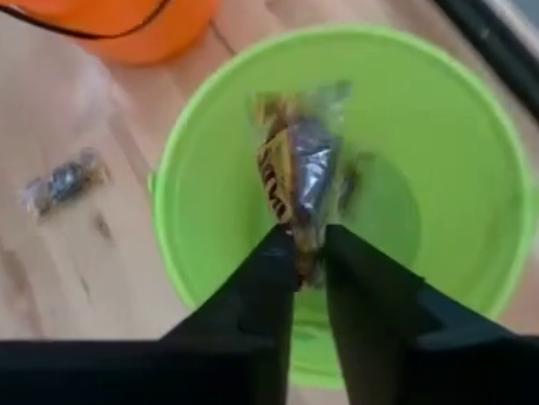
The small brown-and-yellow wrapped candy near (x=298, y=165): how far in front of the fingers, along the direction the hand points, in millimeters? around 7 mm
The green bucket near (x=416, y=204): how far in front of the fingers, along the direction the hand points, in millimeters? around 160 mm
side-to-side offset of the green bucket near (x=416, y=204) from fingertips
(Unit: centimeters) right 7.7 cm
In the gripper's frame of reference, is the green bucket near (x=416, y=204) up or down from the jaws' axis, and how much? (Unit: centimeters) down 6.0 cm
